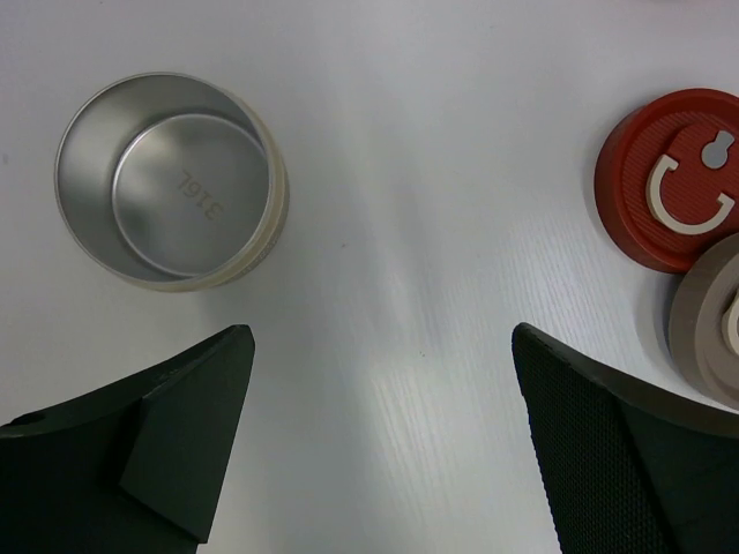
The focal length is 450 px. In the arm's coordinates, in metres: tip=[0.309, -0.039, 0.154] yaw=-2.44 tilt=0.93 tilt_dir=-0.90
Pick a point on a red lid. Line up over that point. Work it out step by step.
Red lid: pixel (667, 162)
Spot straight below the gripper: (371, 320)
Gap right in the picture ≈ 0.184 m
Gap up in the picture ≈ 0.098 m
Picture right, in the arm's axes = (cos(yaw), sin(yaw)) = (cos(-2.44), sin(-2.44)) = (-0.764, -0.645)
Picture up, in the arm's axes = (-sin(yaw), cos(yaw)) = (0.645, -0.764)
Move = gap right × picture right + gap up × picture up = 0.184 × (-0.764, -0.645) + 0.098 × (0.645, -0.764) = (-0.077, -0.194) m
New position = tip + move = (0.309, -0.039) + (-0.077, -0.194) = (0.232, -0.233) m
Distance to move = √((-0.077)² + (-0.194)²) = 0.209 m
Lined up before the move (within 0.02 m)? 0.209 ≥ 0.02, so no
